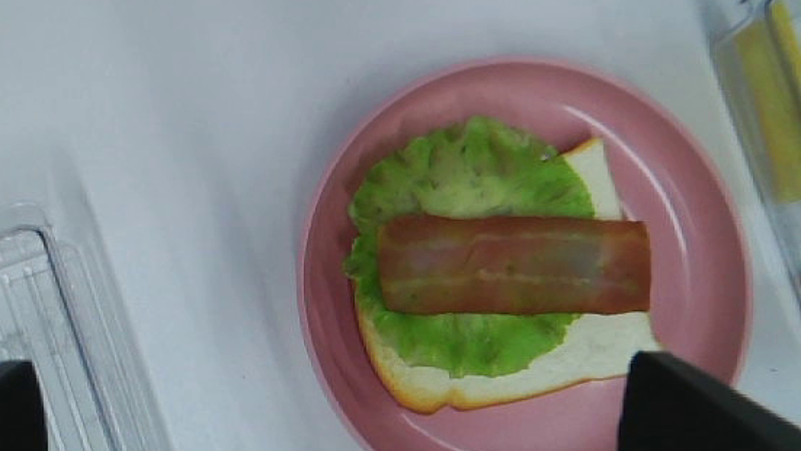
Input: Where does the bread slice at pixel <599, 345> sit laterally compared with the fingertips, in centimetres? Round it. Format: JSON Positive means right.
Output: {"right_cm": 13}
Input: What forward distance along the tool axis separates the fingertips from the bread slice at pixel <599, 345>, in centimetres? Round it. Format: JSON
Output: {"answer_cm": 19}
